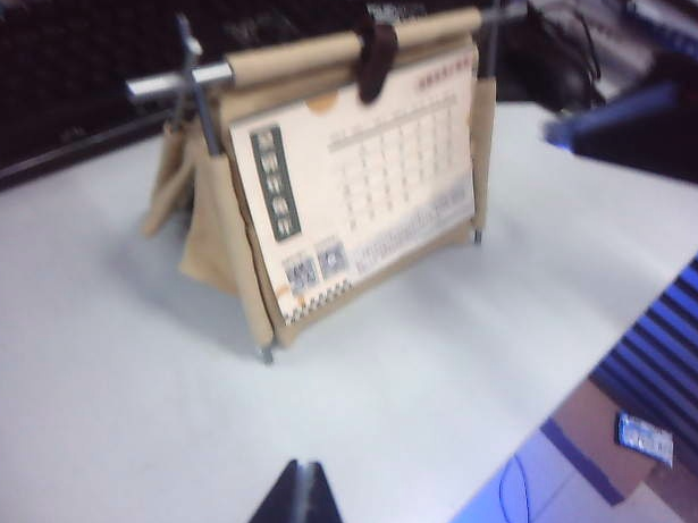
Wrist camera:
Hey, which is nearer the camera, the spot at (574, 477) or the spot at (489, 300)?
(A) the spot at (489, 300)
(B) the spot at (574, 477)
(A)
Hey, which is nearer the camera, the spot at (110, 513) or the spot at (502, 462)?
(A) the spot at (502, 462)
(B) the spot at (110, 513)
(B)
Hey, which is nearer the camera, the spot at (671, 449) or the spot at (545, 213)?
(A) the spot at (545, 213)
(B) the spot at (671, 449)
(A)
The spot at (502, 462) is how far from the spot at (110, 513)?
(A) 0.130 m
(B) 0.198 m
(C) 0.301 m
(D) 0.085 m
(B)
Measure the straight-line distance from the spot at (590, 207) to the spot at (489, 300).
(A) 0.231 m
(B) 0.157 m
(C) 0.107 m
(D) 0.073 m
(B)
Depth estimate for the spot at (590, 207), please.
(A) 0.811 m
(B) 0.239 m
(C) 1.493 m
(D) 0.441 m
(D)
